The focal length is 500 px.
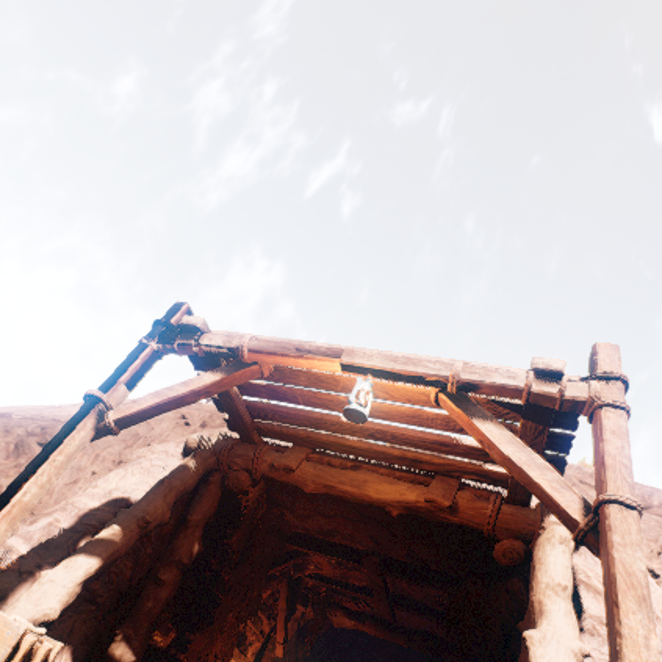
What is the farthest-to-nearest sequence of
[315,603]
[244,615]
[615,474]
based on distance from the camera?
[315,603], [244,615], [615,474]

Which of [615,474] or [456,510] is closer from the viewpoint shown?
[615,474]

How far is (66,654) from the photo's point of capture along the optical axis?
16.4 feet

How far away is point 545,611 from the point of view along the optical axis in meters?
4.46

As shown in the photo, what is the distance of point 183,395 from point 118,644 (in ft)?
10.8

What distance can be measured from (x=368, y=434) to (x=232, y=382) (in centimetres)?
191

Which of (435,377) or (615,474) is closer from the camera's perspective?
(615,474)

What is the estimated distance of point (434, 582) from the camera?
7722 millimetres

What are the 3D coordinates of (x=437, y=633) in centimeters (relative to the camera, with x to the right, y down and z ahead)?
(241, 684, 1046)

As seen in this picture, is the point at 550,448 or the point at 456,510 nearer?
the point at 550,448

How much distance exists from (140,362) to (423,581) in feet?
18.6

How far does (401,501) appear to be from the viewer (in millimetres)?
6152

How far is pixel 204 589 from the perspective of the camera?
7.75m

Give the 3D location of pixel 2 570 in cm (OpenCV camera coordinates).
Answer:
(-346, 254, 492)

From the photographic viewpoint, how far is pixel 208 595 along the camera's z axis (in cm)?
797

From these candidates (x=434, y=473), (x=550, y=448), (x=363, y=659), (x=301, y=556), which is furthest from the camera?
(x=363, y=659)

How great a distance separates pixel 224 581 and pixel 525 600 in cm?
457

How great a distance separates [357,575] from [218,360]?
616 cm

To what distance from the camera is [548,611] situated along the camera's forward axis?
444 centimetres

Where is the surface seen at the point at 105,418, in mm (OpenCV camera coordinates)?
(-2391, 961, 5200)

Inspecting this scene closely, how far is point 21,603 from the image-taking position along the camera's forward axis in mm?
4544

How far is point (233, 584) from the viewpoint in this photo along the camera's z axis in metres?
7.58

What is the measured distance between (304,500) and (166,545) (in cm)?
216
